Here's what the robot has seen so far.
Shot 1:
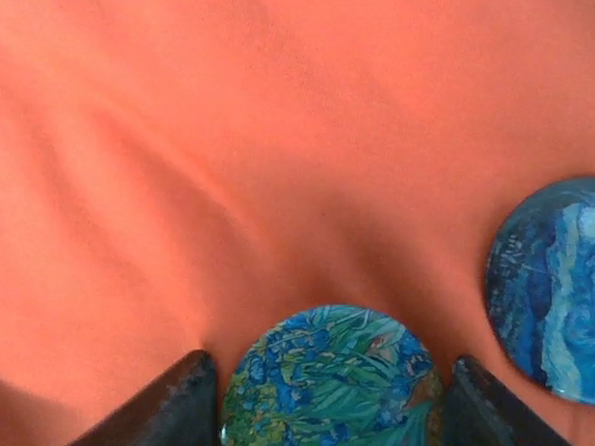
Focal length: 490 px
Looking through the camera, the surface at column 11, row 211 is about 10.4 cm away.
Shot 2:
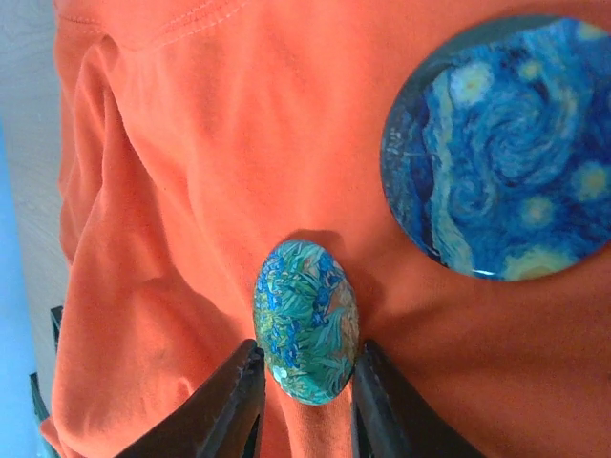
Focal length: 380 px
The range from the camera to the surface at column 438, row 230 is 6.9 cm.
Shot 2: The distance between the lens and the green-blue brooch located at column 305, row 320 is 8.3 cm.
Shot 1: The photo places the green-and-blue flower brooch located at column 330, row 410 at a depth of 8.9 cm.
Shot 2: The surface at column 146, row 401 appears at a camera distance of 13.8 cm.
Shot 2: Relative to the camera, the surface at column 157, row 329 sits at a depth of 14.9 cm.
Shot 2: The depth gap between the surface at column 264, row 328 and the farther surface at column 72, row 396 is 5.9 cm.
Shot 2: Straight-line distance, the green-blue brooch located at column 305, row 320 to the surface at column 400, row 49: 6.1 cm.
